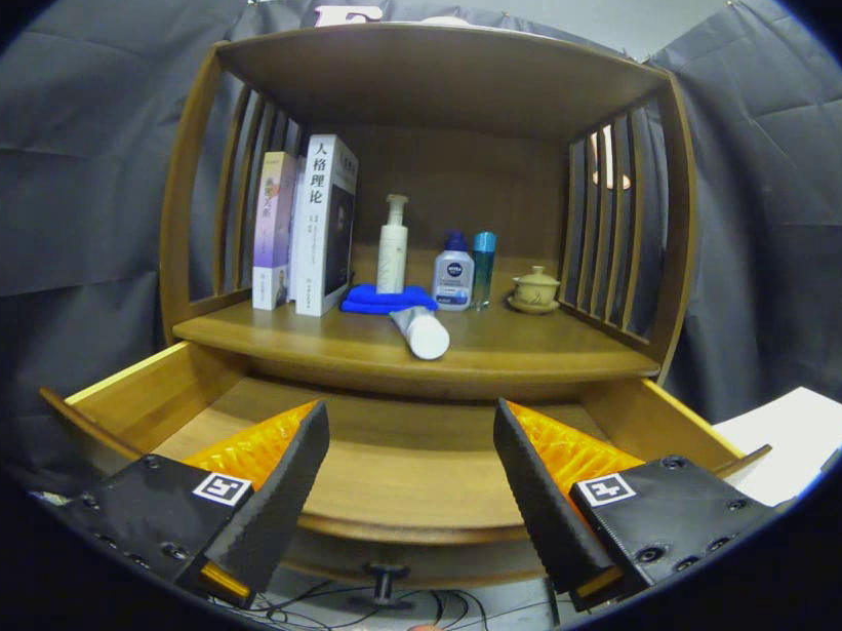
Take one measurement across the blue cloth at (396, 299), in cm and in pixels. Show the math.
True span ≈ 12.8 cm
Edge pixels: (345, 298), (434, 301)
Apparent span = √((434 - 345)² + (301 - 298)²) = 89 px
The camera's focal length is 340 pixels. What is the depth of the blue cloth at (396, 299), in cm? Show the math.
Distance = focal length × true span / apparent span = 340 × 12.8 / 89 = 48.9 cm
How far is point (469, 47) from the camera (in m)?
0.30
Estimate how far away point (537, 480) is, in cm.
8.0
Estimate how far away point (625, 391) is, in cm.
31.6
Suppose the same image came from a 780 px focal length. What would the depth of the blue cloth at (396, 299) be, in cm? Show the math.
Distance = focal length × true span / apparent span = 780 × 12.8 / 89 = 112.2 cm
